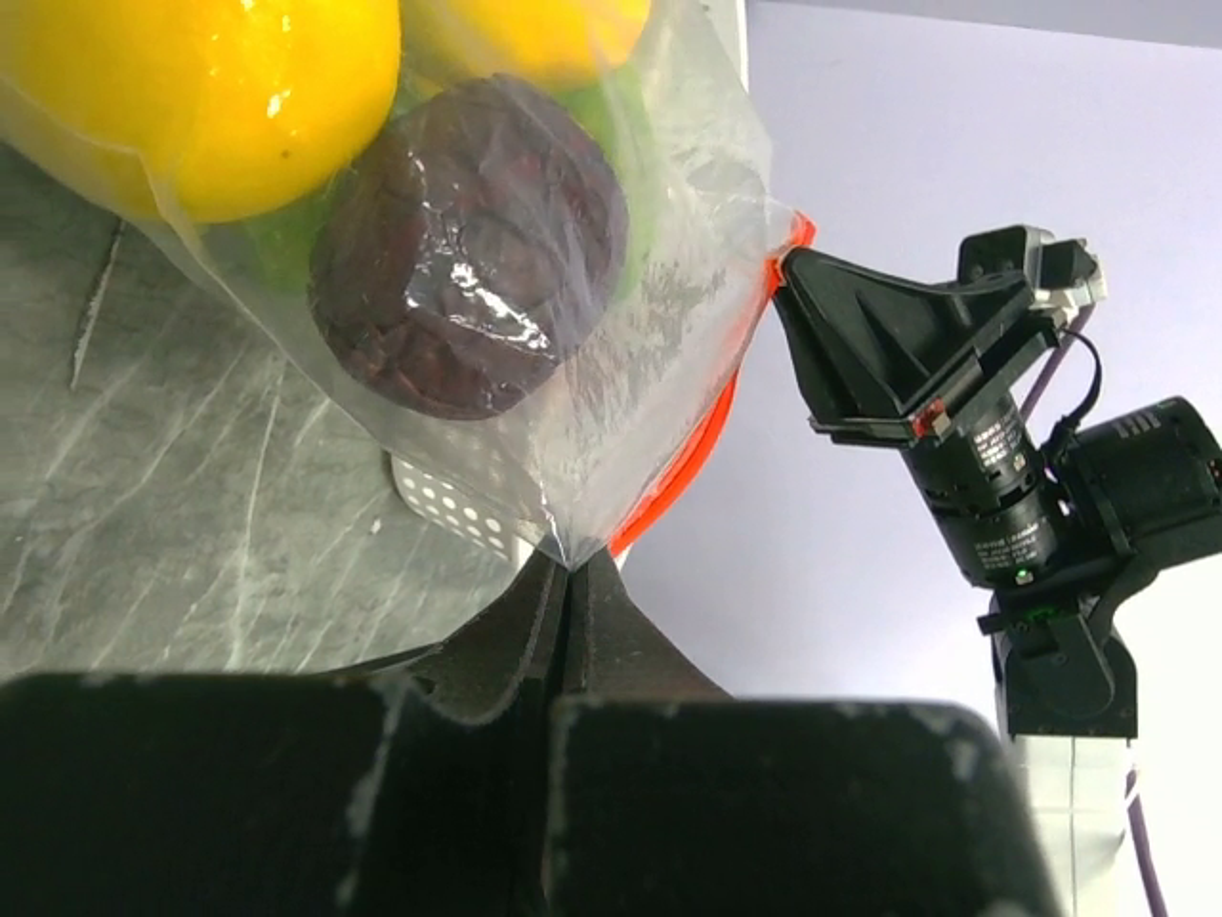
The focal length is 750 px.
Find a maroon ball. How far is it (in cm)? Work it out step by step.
Pixel: (468, 256)
Edges: (359, 159), (579, 343)
Apparent size = sqrt((579 - 359)^2 + (343 - 159)^2) = 287 px
True size: about 4.6 cm
Distance from the camera = focal length * true size / apparent size = 750 * 4.6 / 287 = 12.0 cm
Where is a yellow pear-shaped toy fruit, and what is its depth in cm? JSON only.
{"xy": [205, 109], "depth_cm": 10.3}
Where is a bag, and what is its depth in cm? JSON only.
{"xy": [493, 214], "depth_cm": 12.2}
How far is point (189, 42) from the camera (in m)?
0.100
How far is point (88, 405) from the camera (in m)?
0.207
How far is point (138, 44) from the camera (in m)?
0.099
